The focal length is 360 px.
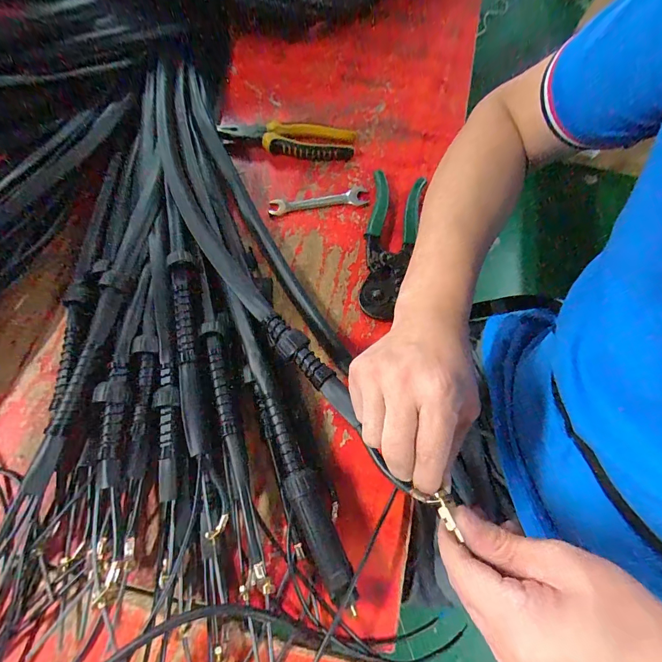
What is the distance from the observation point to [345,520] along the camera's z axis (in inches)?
13.31

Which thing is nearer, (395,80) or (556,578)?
(556,578)

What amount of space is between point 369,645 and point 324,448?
0.167 metres

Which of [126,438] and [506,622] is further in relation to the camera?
[126,438]

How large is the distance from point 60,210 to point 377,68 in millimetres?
517

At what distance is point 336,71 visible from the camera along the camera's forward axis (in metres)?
0.619

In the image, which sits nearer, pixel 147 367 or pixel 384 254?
pixel 147 367

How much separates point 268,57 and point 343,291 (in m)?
0.417

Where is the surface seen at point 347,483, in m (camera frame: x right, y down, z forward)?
(0.016, 0.152, 0.358)

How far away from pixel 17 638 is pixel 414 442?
0.372m

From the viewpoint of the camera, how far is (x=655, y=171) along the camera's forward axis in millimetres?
295

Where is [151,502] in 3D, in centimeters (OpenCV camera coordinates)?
(-17.0, 16.3, 34.1)

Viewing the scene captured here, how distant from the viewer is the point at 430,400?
0.233m

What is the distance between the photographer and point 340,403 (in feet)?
1.001

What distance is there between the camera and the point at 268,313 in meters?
0.356

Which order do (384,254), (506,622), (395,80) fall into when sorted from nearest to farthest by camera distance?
(506,622), (384,254), (395,80)

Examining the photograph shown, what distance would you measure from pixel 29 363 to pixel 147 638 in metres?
0.305

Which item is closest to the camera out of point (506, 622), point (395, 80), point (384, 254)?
point (506, 622)

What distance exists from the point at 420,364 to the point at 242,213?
13.12 inches

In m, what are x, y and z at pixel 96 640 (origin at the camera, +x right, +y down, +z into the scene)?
(-0.199, 0.263, 0.306)

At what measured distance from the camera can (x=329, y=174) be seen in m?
0.517

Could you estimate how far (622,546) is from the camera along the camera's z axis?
1.068 ft

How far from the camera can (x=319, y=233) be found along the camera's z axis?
47.1 cm
